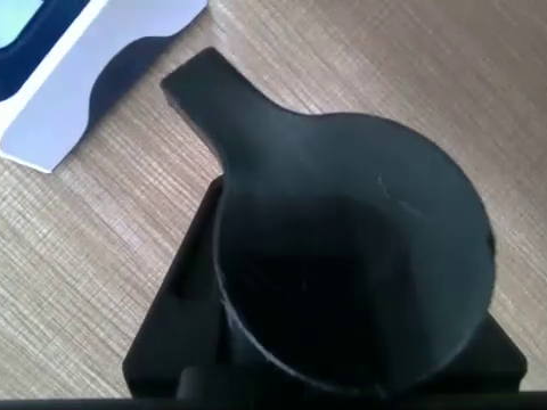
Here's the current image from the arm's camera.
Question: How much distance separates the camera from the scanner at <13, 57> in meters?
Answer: 0.107 m

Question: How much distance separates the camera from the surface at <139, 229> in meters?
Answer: 0.168 m

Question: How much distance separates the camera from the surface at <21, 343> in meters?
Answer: 0.161 m

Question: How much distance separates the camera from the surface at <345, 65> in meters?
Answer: 0.181 m

